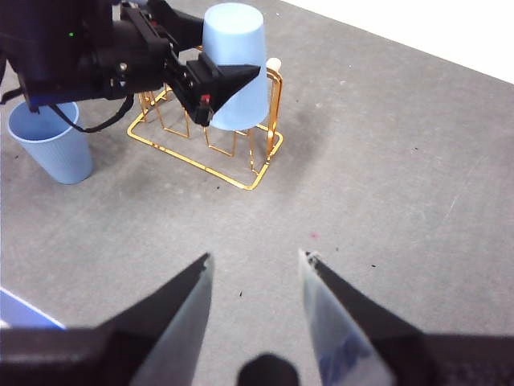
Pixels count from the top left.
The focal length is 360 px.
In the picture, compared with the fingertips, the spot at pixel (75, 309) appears lower.
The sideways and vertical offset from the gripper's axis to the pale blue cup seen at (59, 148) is 25 centimetres left and 4 centimetres down.
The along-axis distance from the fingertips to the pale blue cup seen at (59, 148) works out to 32 centimetres.
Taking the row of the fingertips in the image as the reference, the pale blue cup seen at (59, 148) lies above it.
